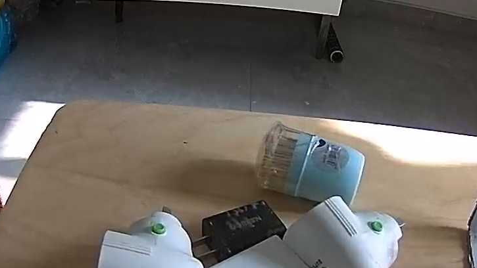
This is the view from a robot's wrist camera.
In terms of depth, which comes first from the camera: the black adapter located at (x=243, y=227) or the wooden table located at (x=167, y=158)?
The black adapter

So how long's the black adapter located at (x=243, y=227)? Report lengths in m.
0.048 metres

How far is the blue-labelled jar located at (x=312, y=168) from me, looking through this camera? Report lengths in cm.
32.3 centimetres

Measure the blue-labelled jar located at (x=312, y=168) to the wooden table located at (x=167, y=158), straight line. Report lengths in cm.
11.5 centimetres

